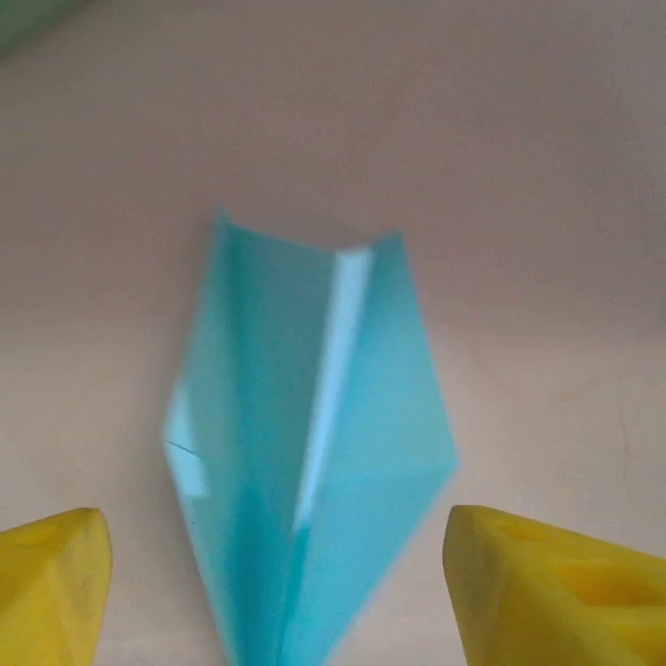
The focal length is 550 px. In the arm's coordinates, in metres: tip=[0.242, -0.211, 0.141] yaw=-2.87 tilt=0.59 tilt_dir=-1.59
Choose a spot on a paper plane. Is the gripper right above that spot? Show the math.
Paper plane: pixel (308, 459)
Going straight down, the gripper lands at: (220, 460)
Error right in the picture ≈ 0.029 m
Error up in the picture ≈ 0.001 m
Picture right, in the arm's axes = (cos(yaw), sin(yaw)) = (cos(-2.87), sin(-2.87)) = (-0.963, -0.268)
Picture up, in the arm's axes = (-sin(yaw), cos(yaw)) = (0.268, -0.963)
Move = error right · picture right + error up · picture up = 0.029 · (-0.963, -0.268) + 0.001 · (0.268, -0.963) = (-0.028, -0.009) m
New position = tip + move = (0.242, -0.211) + (-0.028, -0.009) = (0.214, -0.220) m
Length of the move = √((-0.028)² + (-0.009)²) = 0.029 m
Lined up (within 0.02 m)? 0.029 ≥ 0.02, so no
